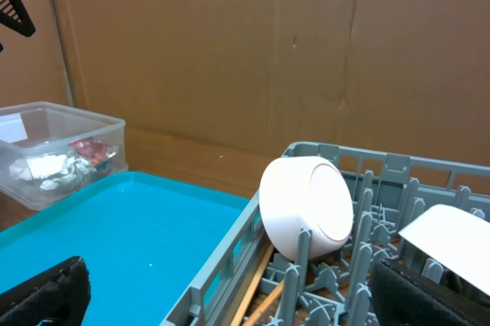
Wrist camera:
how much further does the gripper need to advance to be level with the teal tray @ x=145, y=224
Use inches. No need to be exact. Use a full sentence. The forward distance from the fingertips along the gripper's axis to the teal tray @ x=145, y=224 is 11 in.
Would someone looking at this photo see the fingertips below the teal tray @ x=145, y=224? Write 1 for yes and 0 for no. 1.
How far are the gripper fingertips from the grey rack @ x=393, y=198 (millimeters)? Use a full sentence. The separation between the fingertips and the grey rack @ x=393, y=198 measures 422 mm.
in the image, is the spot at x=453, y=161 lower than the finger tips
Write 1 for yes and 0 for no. 0.
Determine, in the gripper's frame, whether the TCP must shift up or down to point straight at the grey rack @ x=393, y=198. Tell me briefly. Shift down.
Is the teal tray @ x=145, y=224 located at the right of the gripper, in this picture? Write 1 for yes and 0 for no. 0
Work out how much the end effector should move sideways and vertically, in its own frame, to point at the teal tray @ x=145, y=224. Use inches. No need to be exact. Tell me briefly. Move 5 in to the left and 7 in down.
